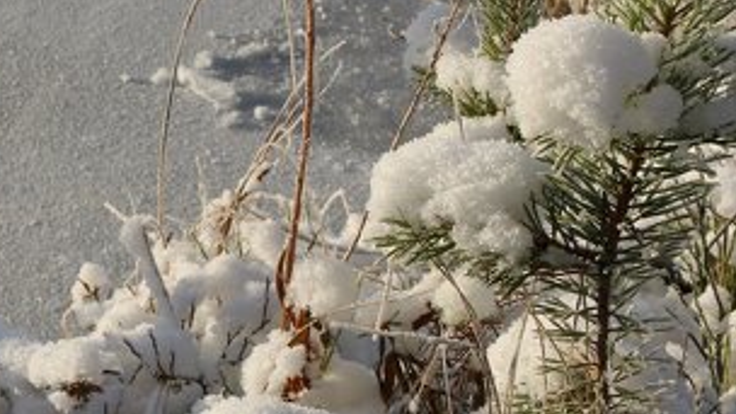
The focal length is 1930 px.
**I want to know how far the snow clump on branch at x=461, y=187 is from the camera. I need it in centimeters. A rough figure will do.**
99

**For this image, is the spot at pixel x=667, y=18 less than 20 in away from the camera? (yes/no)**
no

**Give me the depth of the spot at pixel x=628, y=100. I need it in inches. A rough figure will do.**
38

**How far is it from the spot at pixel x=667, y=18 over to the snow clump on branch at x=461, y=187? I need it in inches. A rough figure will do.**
6

